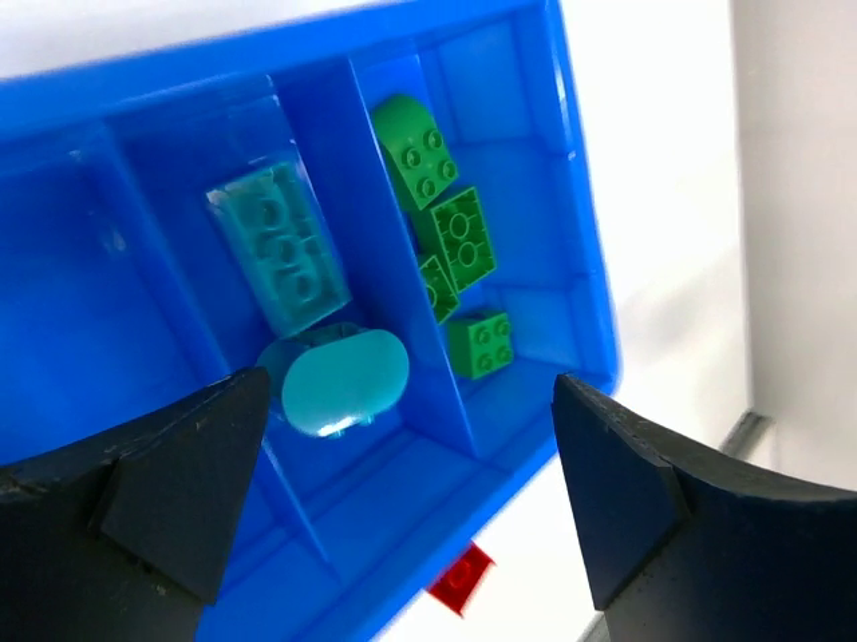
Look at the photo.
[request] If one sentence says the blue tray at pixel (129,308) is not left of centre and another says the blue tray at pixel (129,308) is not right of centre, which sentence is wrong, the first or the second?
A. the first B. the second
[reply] A
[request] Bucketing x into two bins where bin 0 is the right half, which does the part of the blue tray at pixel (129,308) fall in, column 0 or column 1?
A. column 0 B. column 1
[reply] B
